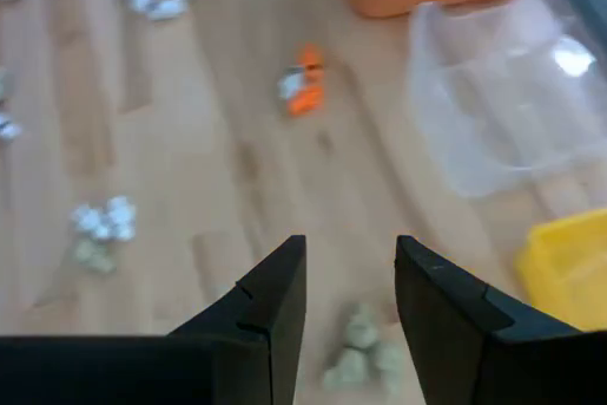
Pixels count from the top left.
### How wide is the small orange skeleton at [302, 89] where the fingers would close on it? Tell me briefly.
I'd put it at 33 mm.

